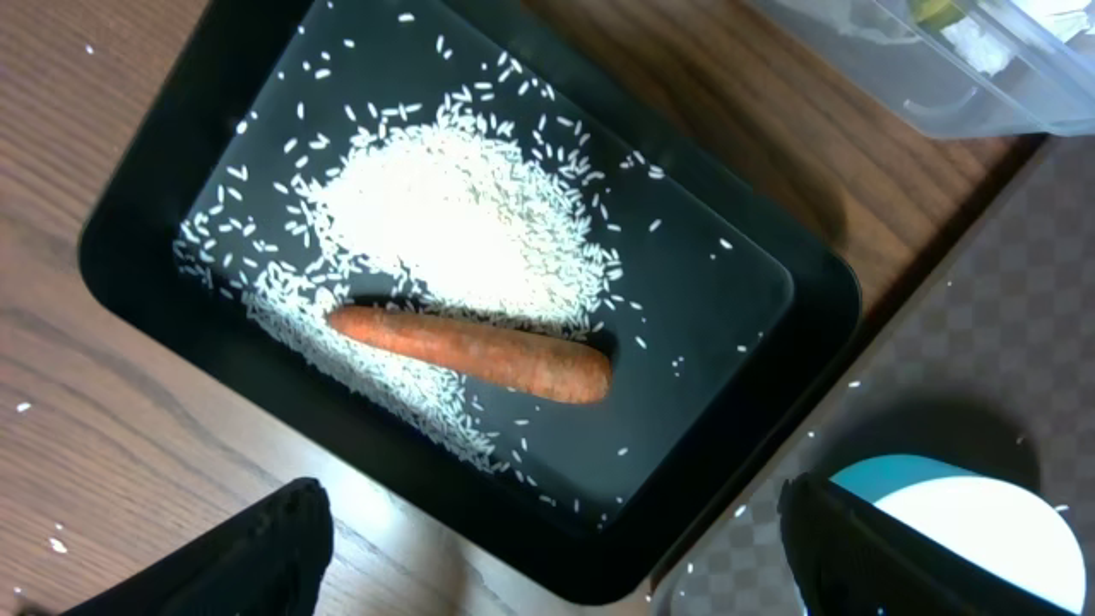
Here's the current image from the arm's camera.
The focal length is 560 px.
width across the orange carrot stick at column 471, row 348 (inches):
0.9
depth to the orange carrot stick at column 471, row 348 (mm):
241
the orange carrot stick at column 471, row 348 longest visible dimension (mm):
124
